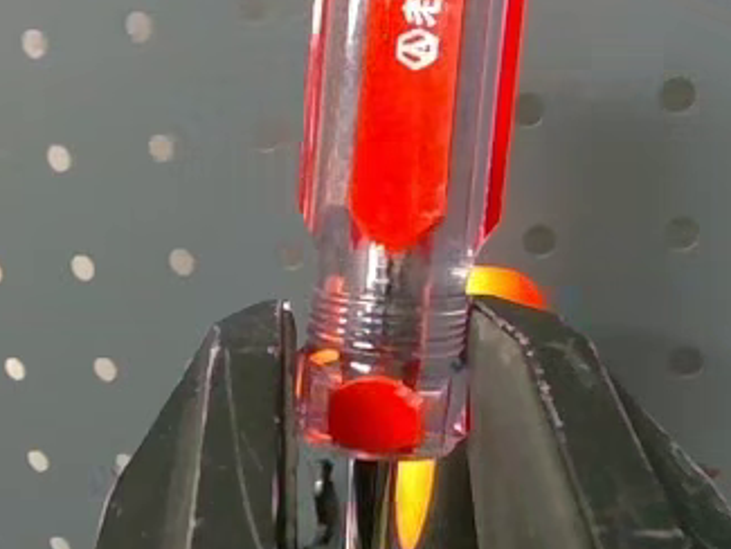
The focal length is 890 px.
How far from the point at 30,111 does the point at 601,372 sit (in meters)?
0.147

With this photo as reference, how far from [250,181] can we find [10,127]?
0.188ft

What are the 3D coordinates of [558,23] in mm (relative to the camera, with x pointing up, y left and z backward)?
(44, -34, -158)

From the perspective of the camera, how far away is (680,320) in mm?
171

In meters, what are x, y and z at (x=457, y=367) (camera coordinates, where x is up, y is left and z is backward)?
(-0.010, -0.010, -0.099)

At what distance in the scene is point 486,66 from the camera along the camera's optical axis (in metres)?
0.090

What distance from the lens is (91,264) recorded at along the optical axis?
0.648 ft

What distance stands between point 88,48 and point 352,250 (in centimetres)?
11.3

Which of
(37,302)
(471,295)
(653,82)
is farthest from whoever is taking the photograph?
(37,302)

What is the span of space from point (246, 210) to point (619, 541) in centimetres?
13.1

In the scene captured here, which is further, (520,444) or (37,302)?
(37,302)

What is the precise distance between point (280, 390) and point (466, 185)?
28 mm

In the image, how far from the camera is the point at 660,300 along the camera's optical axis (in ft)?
0.560

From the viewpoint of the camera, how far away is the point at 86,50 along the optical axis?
0.594ft

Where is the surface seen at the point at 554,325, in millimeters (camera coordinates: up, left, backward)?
(-5, -20, -95)

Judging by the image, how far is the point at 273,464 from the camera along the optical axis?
72 mm

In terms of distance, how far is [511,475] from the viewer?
83 millimetres

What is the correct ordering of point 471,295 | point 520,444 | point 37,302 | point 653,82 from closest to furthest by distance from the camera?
point 520,444, point 471,295, point 653,82, point 37,302

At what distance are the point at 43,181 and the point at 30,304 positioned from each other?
1.23 inches

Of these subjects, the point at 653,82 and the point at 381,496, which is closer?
the point at 381,496

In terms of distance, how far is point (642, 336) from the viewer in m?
0.174

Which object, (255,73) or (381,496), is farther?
(255,73)

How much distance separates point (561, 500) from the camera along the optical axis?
2.75 inches
